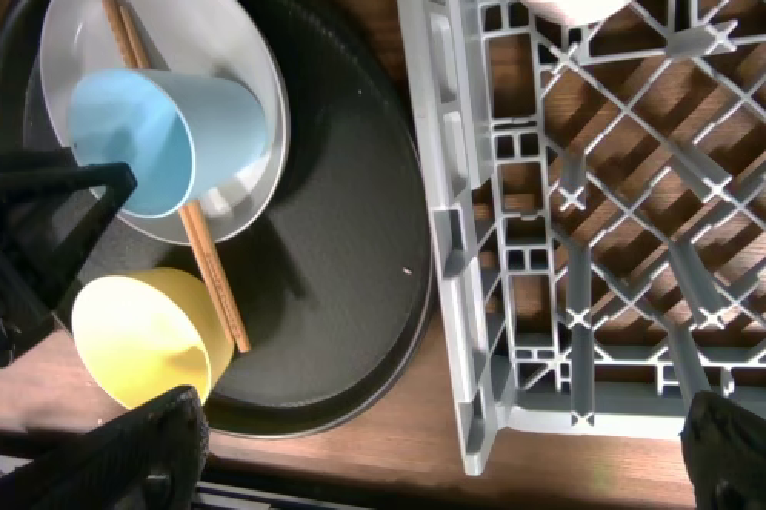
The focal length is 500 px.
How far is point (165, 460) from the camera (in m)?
0.082
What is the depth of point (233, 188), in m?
0.350
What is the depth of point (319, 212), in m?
0.339
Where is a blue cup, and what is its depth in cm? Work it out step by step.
Location: (171, 123)
Opposite edges: (167, 72), (167, 214)
Size in pixels = 214 - 72 = 142 px
Real size ≈ 7.2 cm
Depth = focal length × real size / size in pixels = 500 × 7.2 / 142 = 25.4 cm
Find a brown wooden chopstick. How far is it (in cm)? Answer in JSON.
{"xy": [119, 17], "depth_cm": 32.2}
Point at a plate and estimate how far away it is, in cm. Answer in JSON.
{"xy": [202, 36], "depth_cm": 31.6}
